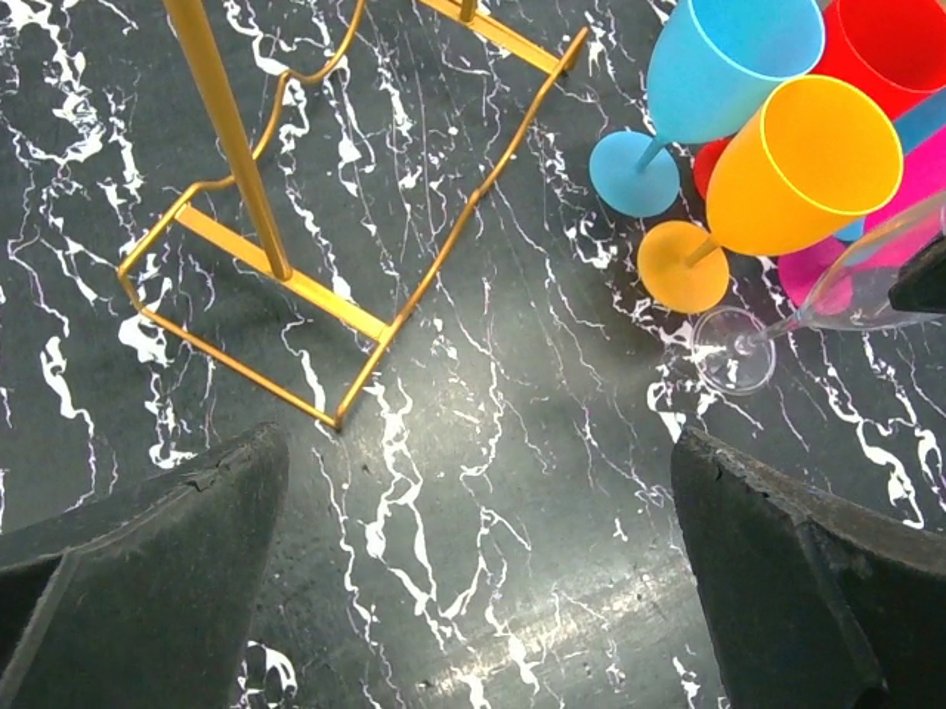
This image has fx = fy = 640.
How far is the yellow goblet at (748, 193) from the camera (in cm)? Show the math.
Real size: about 18.2 cm
Edge pixels: (637, 259), (884, 114)
Apparent size = sqrt((884 - 637)^2 + (259 - 114)^2) = 286 px
Depth = focal length * real size / apparent size = 640 * 18.2 / 286 = 40.7 cm
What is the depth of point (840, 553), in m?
0.078
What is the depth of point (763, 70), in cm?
38.1
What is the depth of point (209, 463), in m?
0.116
